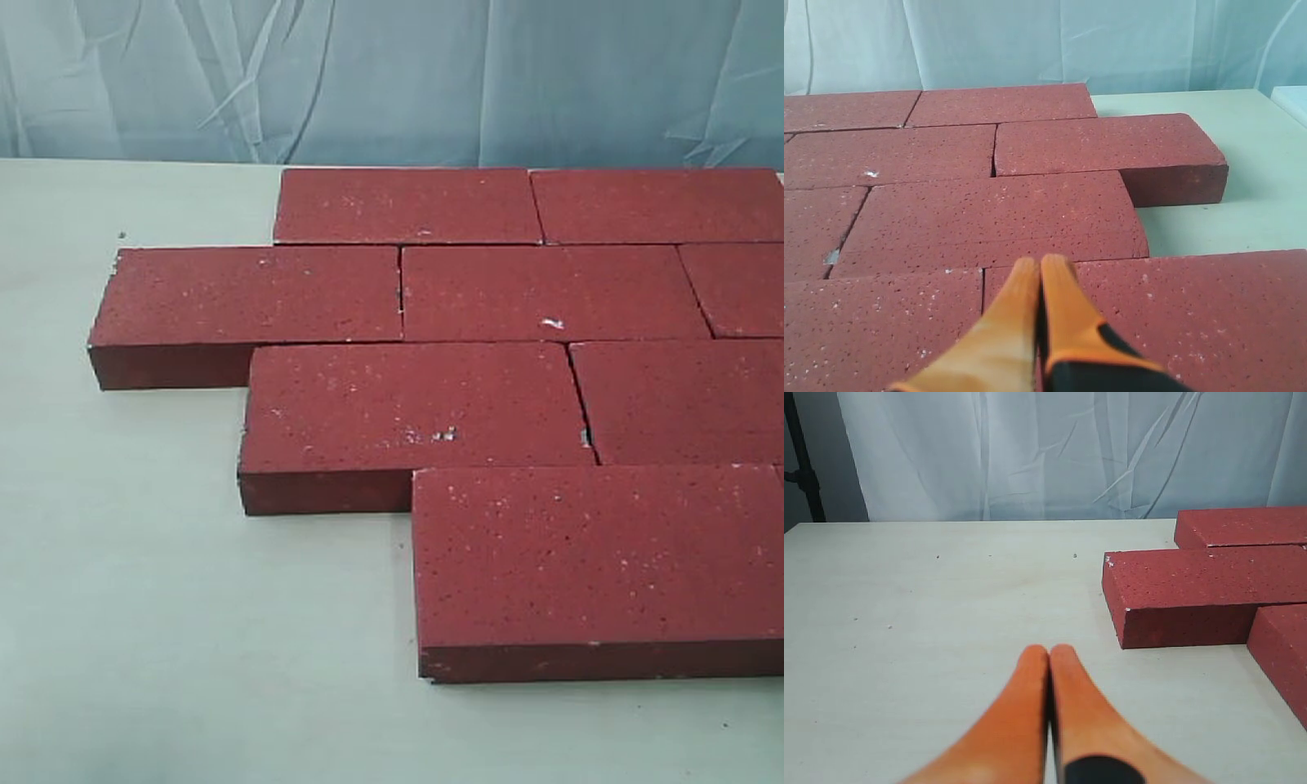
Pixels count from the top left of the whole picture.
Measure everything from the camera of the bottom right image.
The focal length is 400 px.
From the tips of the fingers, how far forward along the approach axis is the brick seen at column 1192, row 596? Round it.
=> 26 cm.
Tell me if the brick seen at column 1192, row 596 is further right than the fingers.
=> Yep.
